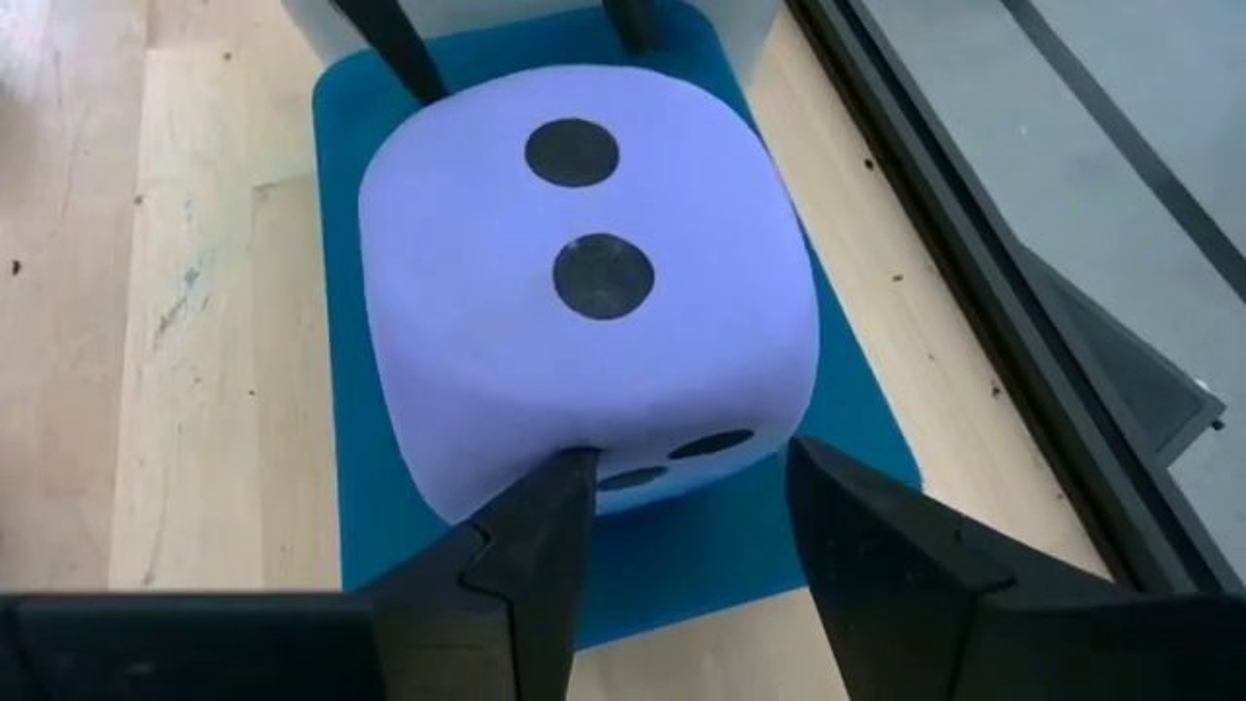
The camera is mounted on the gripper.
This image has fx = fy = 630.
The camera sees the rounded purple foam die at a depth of 10.1 centimeters.
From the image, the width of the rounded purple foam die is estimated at 7.2 centimeters.
